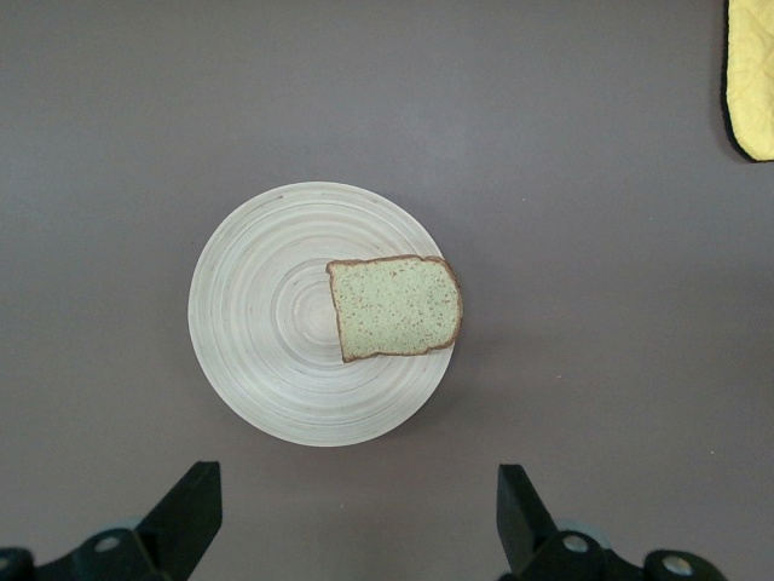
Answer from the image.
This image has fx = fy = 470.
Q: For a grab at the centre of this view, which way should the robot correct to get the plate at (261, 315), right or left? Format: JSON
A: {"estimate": "left"}
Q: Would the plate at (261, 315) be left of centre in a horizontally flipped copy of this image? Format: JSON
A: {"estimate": "no"}
